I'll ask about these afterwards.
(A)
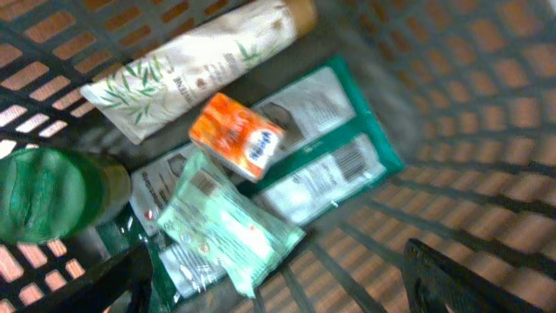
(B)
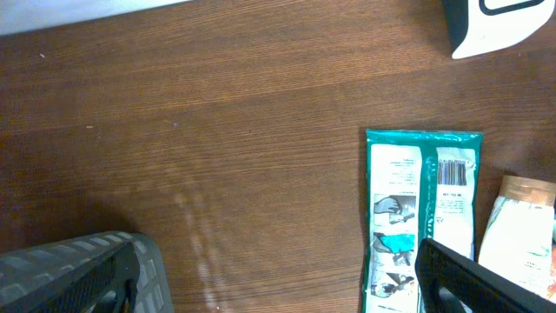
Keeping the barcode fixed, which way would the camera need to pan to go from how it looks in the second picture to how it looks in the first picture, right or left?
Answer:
Right
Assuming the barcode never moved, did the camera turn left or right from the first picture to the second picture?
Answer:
Left
